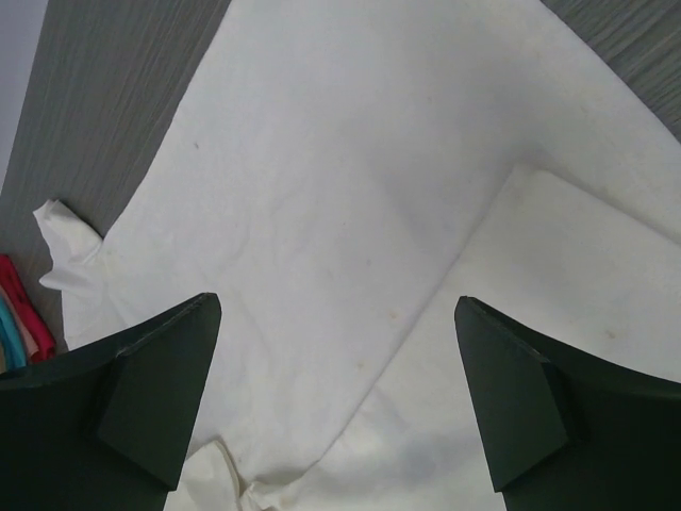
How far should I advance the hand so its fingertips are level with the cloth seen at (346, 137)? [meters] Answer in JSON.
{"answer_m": 0.142}
